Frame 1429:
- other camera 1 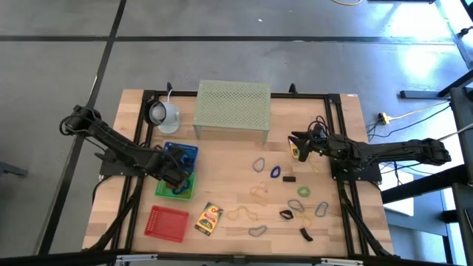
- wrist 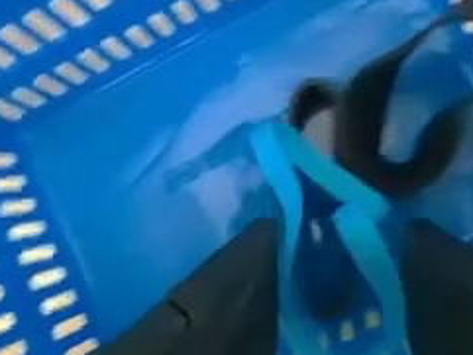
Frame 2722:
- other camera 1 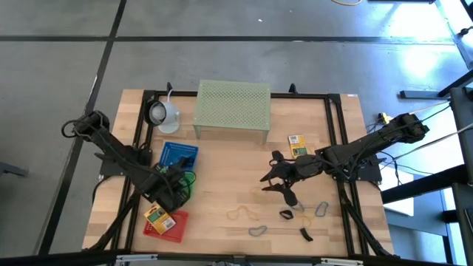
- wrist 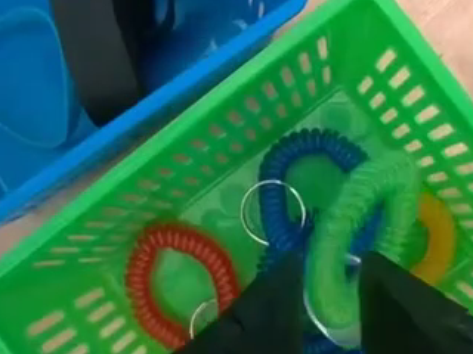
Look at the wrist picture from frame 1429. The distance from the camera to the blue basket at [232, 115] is 18.0 cm.
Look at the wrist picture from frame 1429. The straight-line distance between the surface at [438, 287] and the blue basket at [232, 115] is 10.4 cm.
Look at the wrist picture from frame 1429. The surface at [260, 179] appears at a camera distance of 17.8 cm.
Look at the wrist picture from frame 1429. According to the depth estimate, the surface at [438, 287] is 8.4 cm from the camera.
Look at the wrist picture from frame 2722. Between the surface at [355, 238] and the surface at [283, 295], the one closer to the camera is the surface at [283, 295].
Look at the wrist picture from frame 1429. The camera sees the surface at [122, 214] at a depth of 18.5 cm.
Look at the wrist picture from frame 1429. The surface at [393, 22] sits 17.2 cm from the camera.
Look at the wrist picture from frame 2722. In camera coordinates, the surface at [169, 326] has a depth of 18.9 cm.
